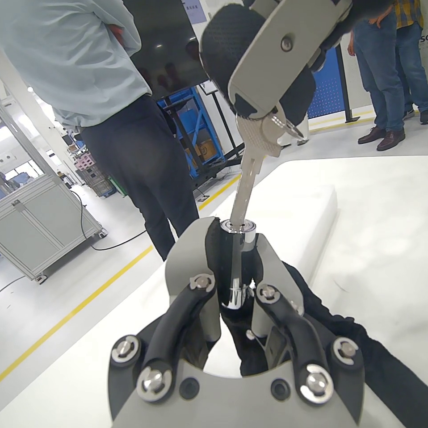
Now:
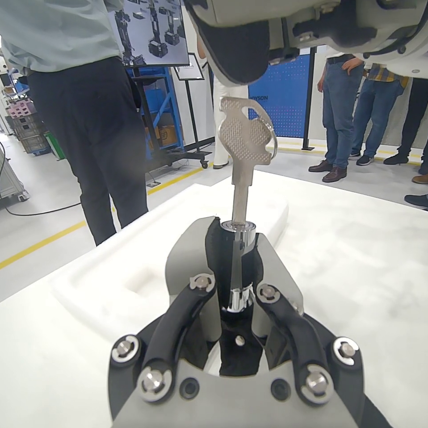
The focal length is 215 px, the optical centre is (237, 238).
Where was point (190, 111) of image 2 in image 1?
[222, 120]
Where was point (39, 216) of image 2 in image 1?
[118, 247]
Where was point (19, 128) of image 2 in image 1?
[88, 178]
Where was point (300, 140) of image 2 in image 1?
[341, 113]
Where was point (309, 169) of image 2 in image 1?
[359, 141]
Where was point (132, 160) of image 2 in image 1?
[179, 182]
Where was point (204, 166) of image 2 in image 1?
hidden
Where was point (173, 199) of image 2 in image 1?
[217, 211]
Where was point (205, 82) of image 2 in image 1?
hidden
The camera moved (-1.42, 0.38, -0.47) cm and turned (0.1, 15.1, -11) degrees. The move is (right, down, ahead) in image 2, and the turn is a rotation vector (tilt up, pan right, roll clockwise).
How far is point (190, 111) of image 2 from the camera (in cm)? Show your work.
Same point in image 1: (222, 120)
Lens distortion: small
Without the rotation = (222, 120) rotated by (-0.1, -15.1, 11) degrees = (187, 109)
Parallax in x = 187 - 190 = -3 px, too small to triangulate
Depth by eye ≈ 282.3 cm
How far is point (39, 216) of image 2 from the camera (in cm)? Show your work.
Same point in image 1: (118, 247)
Lens distortion: too large to triangulate
Depth by eye ≈ 185.4 cm
